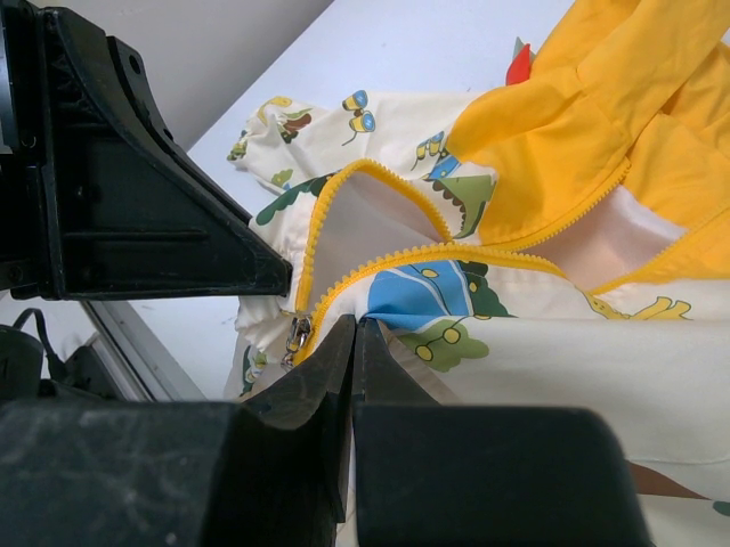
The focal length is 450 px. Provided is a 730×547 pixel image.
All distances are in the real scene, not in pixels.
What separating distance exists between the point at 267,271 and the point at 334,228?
0.032 meters

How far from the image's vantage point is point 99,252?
16.8cm

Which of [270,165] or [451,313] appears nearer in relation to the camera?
[451,313]

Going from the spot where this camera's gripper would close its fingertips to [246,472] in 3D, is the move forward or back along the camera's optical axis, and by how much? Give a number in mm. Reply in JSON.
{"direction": "back", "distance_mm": 113}

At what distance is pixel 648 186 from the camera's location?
12.16 inches

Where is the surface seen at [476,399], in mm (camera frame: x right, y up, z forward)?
(33, -43, 147)

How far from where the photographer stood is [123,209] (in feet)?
0.543

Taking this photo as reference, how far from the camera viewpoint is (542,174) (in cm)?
32.6

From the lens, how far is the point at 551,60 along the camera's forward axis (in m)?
0.365

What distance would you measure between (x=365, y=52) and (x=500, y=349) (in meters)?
0.508

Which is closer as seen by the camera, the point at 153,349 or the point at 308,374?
the point at 308,374

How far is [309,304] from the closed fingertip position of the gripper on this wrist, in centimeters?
2.7

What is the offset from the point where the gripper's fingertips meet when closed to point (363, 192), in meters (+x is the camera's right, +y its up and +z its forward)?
(0.001, 0.053, 0.047)

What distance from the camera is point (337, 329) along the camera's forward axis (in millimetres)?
129

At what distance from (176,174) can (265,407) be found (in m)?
0.122

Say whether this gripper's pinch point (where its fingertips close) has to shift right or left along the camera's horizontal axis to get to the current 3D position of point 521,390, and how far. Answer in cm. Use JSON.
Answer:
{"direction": "right", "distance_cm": 5.3}

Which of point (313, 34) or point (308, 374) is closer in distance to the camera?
point (308, 374)

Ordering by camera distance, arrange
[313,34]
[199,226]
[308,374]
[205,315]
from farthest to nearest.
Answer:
[313,34] > [205,315] > [199,226] > [308,374]

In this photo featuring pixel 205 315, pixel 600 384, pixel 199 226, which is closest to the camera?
pixel 600 384

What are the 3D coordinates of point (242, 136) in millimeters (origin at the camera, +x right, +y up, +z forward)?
(-154, 156, 518)

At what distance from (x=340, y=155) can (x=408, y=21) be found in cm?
25.4

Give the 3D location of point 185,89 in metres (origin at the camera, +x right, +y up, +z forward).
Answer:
(-0.259, 0.247, 0.606)

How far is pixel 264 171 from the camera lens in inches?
18.75

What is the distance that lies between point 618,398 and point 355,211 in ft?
0.391

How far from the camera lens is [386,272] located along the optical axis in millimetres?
151

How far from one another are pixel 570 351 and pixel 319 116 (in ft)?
1.191

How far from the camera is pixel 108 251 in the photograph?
0.551 ft
